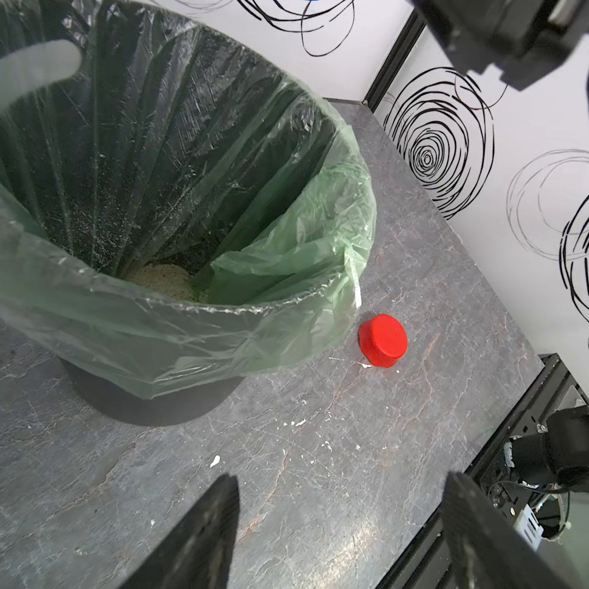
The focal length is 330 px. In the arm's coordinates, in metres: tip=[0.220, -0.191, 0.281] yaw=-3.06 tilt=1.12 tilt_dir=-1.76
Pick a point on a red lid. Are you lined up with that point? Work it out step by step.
Red lid: pixel (384, 340)
Going straight down, the gripper lands at: (190, 513)
Offset right in the picture ≈ 0.208 m
Offset up in the picture ≈ 0.198 m
Picture right, in the arm's axes = (cos(yaw), sin(yaw)) = (cos(-3.06), sin(-3.06)) = (-0.997, -0.082)
Picture up, in the arm's axes = (-sin(yaw), cos(yaw)) = (0.082, -0.997)
Move = offset right · picture right + offset up · picture up = 0.208 · (-0.997, -0.082) + 0.198 · (0.082, -0.997) = (-0.191, -0.214) m
New position = tip + move = (0.220, -0.191) + (-0.191, -0.214) = (0.029, -0.405) m
Distance to move = √((-0.191)² + (-0.214)²) = 0.287 m
Lined up (within 0.02 m)? 0.287 ≥ 0.02, so no
